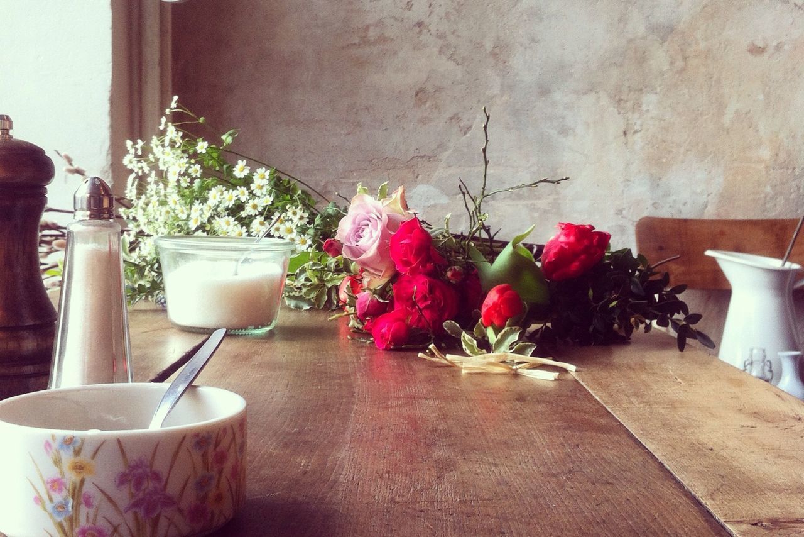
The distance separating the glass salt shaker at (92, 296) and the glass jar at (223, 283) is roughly 28.4 cm.
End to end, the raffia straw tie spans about 11.5 cm.
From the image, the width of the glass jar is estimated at 10.0 cm.
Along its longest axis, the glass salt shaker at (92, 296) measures 12.2 cm.
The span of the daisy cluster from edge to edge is 18.1 cm.
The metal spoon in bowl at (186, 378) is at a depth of 59.5 cm.
